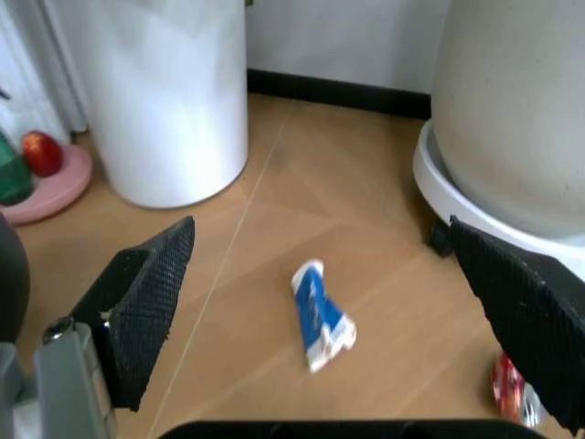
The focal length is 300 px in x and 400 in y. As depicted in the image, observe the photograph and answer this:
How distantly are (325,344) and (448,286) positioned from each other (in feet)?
0.856

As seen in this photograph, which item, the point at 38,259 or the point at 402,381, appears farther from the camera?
the point at 38,259

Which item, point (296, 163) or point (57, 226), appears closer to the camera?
point (57, 226)

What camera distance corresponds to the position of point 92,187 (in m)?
0.686

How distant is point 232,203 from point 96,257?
274 millimetres

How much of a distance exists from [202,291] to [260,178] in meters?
0.276

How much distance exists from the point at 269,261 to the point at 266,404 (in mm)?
205

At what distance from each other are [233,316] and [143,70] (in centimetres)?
36.4

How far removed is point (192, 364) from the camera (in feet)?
1.440

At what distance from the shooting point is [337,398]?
0.416 metres

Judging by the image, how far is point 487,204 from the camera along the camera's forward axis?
500 mm

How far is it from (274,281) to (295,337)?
9.3 centimetres

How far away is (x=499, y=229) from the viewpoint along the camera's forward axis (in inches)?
19.05

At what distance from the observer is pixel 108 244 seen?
576 millimetres

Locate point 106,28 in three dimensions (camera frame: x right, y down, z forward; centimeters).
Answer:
(-30.6, -24.4, 48.9)

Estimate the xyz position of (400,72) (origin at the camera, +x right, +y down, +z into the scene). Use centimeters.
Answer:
(34.1, -34.5, 89.9)

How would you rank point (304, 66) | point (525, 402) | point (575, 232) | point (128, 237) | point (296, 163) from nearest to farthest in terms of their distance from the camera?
point (525, 402)
point (575, 232)
point (128, 237)
point (296, 163)
point (304, 66)

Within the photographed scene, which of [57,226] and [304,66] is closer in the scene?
[57,226]

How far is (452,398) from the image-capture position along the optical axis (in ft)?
1.374

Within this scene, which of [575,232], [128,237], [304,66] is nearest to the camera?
[575,232]

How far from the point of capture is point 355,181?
28.43 inches

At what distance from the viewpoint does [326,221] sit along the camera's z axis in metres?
0.632

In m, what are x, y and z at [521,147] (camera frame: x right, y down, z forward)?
(0.338, -0.082, 0.424)
